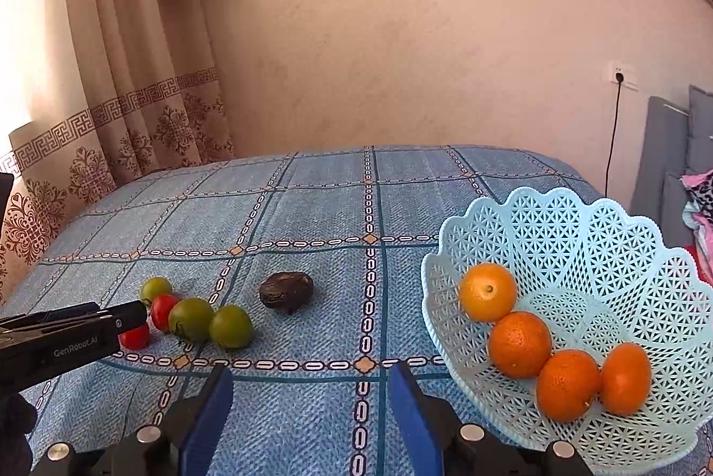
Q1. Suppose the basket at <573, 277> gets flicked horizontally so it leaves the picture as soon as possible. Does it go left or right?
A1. Right.

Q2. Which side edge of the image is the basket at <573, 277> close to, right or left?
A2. Right.

